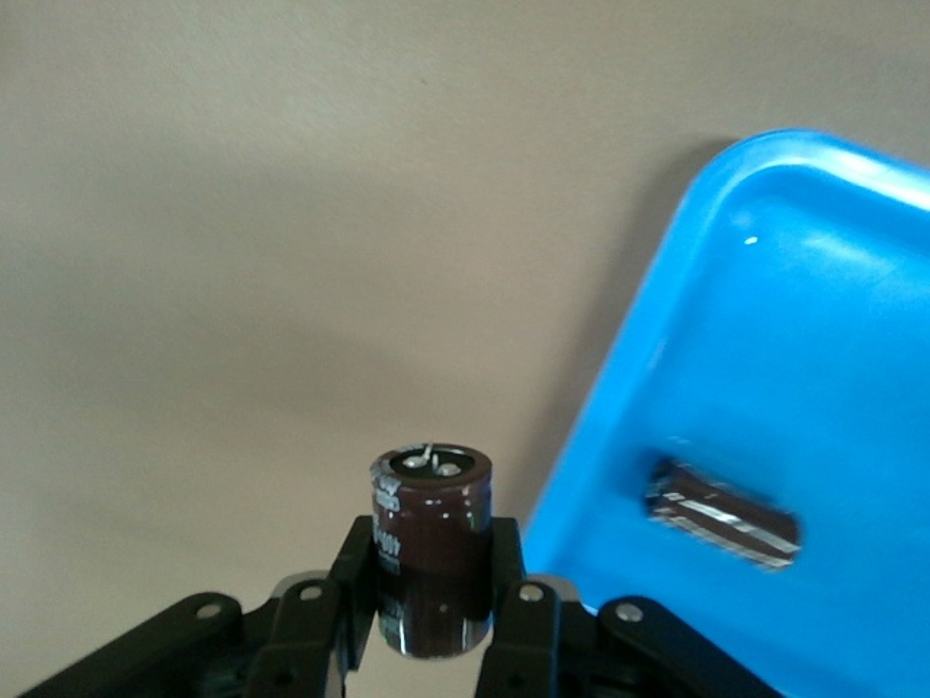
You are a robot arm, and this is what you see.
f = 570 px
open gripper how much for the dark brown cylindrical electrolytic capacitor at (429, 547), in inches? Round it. 1
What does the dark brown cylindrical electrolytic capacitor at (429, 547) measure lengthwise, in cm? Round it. 5
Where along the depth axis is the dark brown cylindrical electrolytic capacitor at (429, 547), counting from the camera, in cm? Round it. 13
